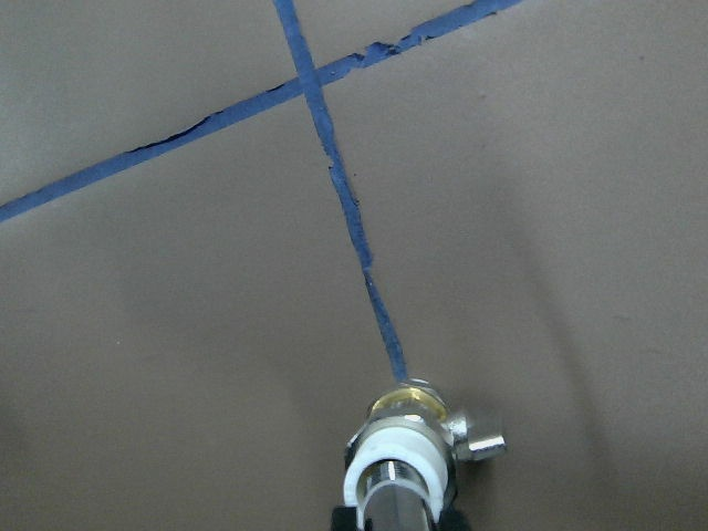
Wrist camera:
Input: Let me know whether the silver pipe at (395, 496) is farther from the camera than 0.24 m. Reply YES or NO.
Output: NO.
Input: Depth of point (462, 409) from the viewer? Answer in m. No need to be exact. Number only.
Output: 0.26
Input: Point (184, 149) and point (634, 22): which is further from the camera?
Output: point (184, 149)
